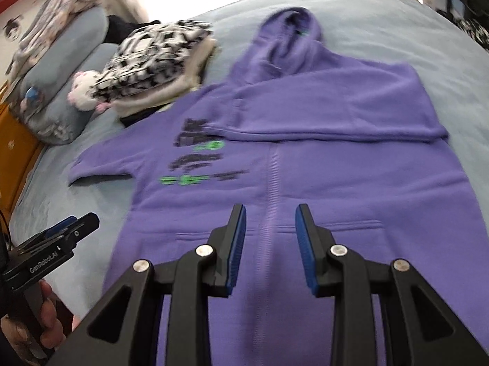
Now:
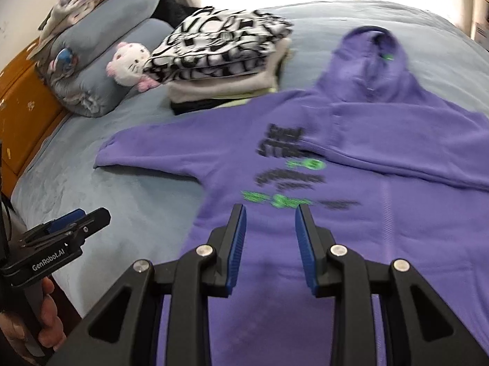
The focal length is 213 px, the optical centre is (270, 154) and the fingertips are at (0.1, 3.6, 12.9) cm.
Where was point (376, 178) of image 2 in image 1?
[267, 147]
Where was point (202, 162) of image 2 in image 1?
[135, 161]
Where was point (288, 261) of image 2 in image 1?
[187, 227]
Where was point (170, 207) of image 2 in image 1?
[118, 202]
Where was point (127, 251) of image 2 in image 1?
[92, 244]
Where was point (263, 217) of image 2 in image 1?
[171, 195]
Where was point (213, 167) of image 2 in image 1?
[141, 163]
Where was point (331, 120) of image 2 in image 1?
[232, 104]
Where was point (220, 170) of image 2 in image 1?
[145, 164]
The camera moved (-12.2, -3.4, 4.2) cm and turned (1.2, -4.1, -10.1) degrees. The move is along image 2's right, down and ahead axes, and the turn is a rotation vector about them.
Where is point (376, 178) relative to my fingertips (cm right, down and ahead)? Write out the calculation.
Match in image 1: (267, 147)
Lens distortion: too large to triangulate
Estimated depth ≈ 25.6 cm
Right of the camera ≈ 14.1 cm
Down from the camera ≈ 3.3 cm
Offset = (right, down, depth) - fingertips = (14.1, 3.3, 25.6) - (0.1, 3.6, 12.9) = (14.0, -0.3, 12.7) cm
Is that point where the fingertips would close? no
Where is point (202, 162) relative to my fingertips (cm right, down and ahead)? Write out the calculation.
Match in image 1: (135, 161)
Lens distortion: too large to triangulate
Estimated depth ≈ 31.6 cm
Right of the camera ≈ -10.4 cm
Down from the camera ≈ 1.3 cm
Offset = (right, down, depth) - fingertips = (-10.4, 1.3, 31.6) - (0.1, 3.6, 12.9) = (-10.5, -2.3, 18.7) cm
Is that point where the fingertips would close? no
